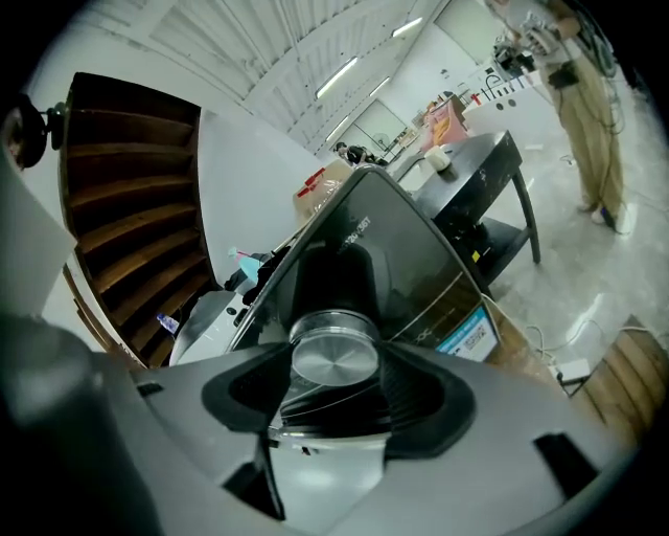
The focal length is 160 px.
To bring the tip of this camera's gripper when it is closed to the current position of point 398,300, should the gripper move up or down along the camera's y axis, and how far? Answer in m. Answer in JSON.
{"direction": "up", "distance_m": 0.029}

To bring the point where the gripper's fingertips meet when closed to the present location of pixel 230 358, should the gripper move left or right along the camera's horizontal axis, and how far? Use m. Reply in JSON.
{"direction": "left", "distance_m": 0.038}

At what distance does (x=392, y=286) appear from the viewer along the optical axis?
0.095 metres

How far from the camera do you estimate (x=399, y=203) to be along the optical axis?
79 mm

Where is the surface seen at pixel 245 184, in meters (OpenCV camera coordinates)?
(-0.855, -0.765, 1.319)

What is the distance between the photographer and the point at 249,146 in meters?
1.183

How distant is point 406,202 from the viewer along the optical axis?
7.9 centimetres

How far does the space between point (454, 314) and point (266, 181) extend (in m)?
1.661

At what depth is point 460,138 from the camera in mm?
1430

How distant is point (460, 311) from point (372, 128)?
284.58 inches

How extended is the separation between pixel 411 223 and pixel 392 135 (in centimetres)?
745.2

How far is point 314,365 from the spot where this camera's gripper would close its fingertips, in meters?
0.020

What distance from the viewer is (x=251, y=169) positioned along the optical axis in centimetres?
127.2

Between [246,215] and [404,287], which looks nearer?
[404,287]

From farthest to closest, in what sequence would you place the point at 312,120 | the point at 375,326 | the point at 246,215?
1. the point at 312,120
2. the point at 246,215
3. the point at 375,326

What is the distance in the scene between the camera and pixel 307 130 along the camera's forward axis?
3.662 m

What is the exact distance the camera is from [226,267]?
1650 millimetres

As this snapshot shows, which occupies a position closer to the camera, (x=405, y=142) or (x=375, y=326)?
(x=375, y=326)

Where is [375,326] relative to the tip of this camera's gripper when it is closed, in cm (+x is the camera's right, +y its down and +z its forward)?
(3.6, -1.0, -0.4)

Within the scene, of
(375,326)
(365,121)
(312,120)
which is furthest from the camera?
(365,121)

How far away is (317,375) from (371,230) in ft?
0.342

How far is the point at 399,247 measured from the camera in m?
0.087

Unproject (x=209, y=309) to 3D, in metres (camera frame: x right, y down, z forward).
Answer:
(-0.584, 0.214, 0.618)

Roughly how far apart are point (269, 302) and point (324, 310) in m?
0.038

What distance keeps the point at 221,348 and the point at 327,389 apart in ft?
2.081

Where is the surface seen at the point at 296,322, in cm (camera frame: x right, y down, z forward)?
(-2.6, 4.1, 10.3)

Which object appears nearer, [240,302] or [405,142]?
[240,302]
